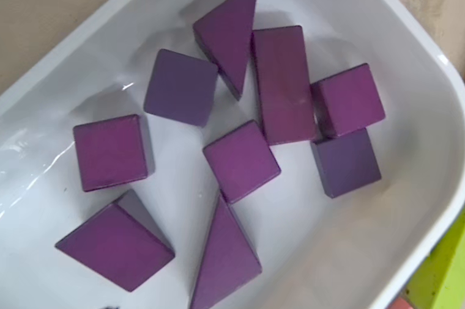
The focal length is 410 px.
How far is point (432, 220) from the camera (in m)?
0.18
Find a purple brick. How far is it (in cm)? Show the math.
Pixel: (278, 46)
Opposite edges: (275, 28), (291, 141)
Size in pixels = √((291 - 275)² + (141 - 28)²) = 114 px
Actual size ≈ 5.8 cm
Distance from the camera = focal length · actual size / size in pixels = 410 · 5.8 / 114 = 20.9 cm
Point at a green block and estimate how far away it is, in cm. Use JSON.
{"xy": [437, 290], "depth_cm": 21.5}
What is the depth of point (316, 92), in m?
0.22
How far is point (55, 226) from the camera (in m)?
0.21
